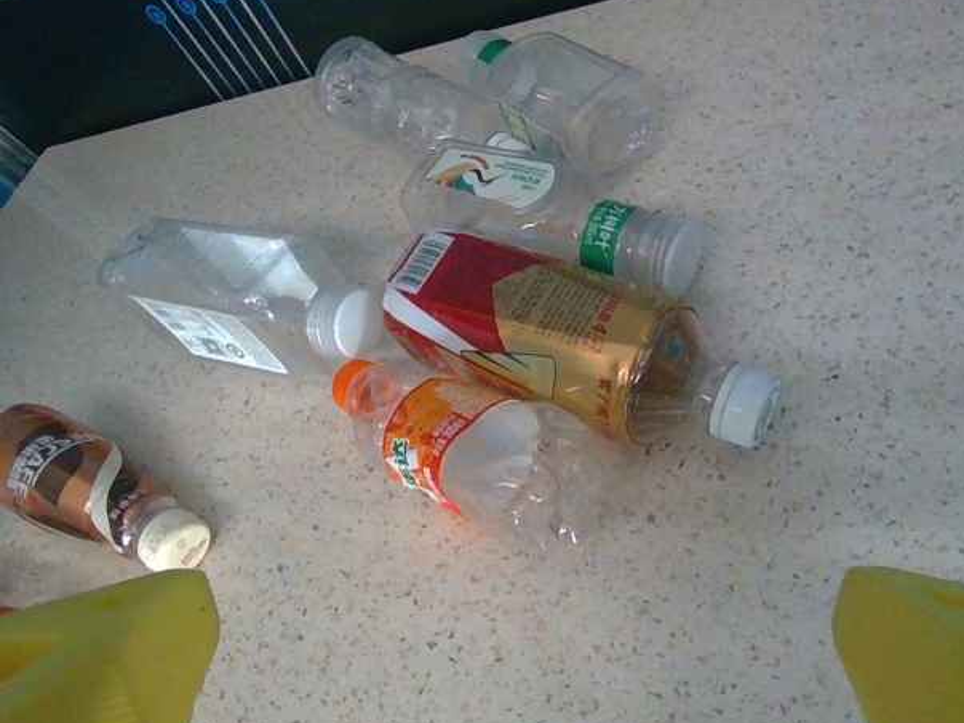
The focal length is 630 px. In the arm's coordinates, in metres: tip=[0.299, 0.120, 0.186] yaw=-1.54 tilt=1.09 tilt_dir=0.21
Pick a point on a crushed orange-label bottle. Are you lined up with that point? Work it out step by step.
Crushed orange-label bottle: at (464, 458)
Where the gripper would land if lowered vertically: (676, 714)
Error right in the picture ≈ -0.060 m
Error up in the picture ≈ 0.085 m
Picture right, in the arm's axes = (cos(yaw), sin(yaw)) = (cos(-1.54), sin(-1.54)) = (0.031, -1.000)
Picture up, in the arm's axes = (-sin(yaw), cos(yaw)) = (1.000, 0.031)
Move = error right * picture right + error up * picture up = -0.060 * (0.031, -1.000) + 0.085 * (1.000, 0.031) = (0.083, 0.063) m
New position = tip + move = (0.299, 0.120) + (0.083, 0.063) = (0.382, 0.183) m
Length of the move = sqrt(0.083^2 + 0.063^2) = 0.104 m
Lined up (within 0.02 m)? 0.104 >= 0.02, so no
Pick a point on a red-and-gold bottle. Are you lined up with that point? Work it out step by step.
Red-and-gold bottle: at (544, 338)
Where the gripper would land if lowered vertically: (676, 714)
Error right in the picture ≈ -0.026 m
Error up in the picture ≈ 0.133 m
Picture right, in the arm's axes = (cos(yaw), sin(yaw)) = (cos(-1.54), sin(-1.54)) = (0.031, -1.000)
Picture up, in the arm's axes = (-sin(yaw), cos(yaw)) = (1.000, 0.031)
Move = error right * picture right + error up * picture up = -0.026 * (0.031, -1.000) + 0.133 * (1.000, 0.031) = (0.132, 0.030) m
New position = tip + move = (0.299, 0.120) + (0.132, 0.030) = (0.431, 0.150) m
Length of the move = sqrt(0.132^2 + 0.030^2) = 0.135 m
Lined up (within 0.02 m)? 0.135 >= 0.02, so no
